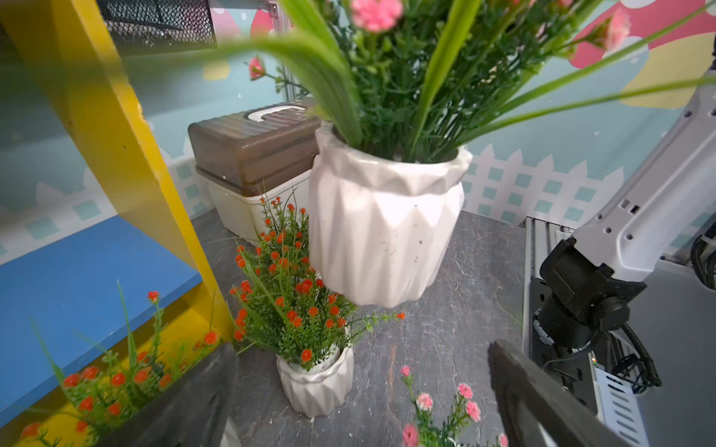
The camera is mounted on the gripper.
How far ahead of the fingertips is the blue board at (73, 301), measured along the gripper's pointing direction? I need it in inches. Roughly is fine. about 5in
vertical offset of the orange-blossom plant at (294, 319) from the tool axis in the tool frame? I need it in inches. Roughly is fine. down 3in
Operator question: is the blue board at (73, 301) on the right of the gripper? no
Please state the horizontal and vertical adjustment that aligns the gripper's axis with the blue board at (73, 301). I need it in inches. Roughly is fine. left 11in / down 4in
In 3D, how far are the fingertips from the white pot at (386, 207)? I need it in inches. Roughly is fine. about 2in
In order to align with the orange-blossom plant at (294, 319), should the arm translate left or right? left
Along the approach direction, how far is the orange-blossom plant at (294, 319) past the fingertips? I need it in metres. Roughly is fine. about 0.09m
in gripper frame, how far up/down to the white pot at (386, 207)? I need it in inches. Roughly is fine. up 2in
